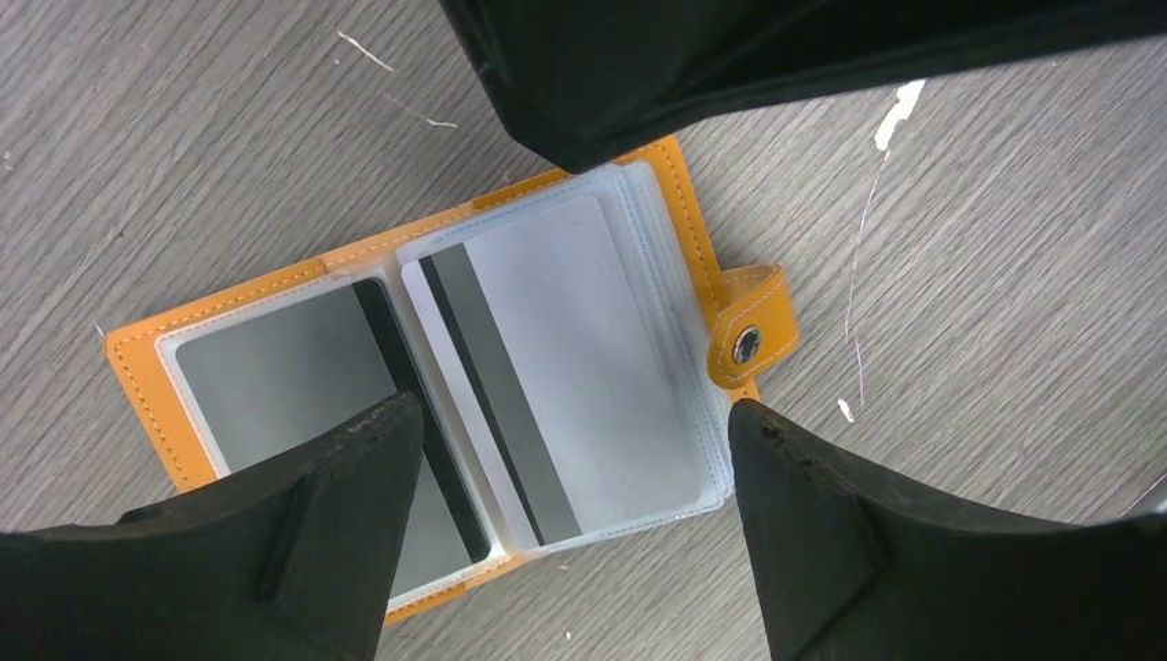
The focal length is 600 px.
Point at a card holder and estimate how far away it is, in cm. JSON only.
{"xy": [545, 309], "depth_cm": 15.1}
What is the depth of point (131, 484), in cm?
16.9
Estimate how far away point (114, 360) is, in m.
0.150
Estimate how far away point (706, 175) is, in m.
0.167
